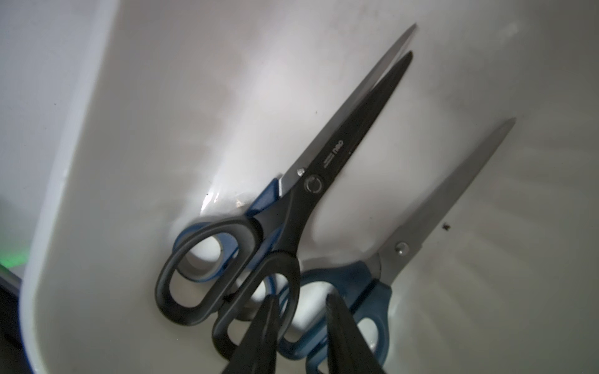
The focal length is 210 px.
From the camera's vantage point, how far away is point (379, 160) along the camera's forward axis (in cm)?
11.0

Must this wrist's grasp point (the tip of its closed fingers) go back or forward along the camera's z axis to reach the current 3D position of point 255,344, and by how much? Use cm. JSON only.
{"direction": "back", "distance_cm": 2.8}

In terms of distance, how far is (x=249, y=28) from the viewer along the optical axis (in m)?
0.104

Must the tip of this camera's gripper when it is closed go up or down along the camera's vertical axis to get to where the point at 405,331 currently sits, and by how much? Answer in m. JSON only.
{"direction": "down", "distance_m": 0.030}

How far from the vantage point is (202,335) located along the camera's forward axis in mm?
118

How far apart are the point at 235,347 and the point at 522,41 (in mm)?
196

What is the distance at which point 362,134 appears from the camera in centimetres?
10.4

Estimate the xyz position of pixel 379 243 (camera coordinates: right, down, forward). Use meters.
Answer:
(0.045, 0.030, 0.117)

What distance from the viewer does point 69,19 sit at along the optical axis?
11.7cm

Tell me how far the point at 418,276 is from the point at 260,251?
0.090 meters

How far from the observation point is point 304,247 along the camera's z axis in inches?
4.79

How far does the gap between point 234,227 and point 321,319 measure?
7.4cm

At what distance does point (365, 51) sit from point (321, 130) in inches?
1.60

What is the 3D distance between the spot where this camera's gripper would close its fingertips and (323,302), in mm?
36

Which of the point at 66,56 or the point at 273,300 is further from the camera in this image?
the point at 66,56

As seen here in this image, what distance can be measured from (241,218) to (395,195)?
3.21 inches

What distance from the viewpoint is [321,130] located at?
0.358 ft

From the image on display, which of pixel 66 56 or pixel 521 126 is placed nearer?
pixel 521 126

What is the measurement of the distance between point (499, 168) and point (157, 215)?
17.2 cm

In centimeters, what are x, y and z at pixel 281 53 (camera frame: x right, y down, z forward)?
(-0.9, -6.2, 10.5)

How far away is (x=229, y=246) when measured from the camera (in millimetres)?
117

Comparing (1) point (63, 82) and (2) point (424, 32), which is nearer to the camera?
(2) point (424, 32)

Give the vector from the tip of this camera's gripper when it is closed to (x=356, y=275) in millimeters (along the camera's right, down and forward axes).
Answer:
(32, -4, 22)

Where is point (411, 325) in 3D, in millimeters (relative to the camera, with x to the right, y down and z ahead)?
(67, 76, 123)

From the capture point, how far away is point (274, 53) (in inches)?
4.15
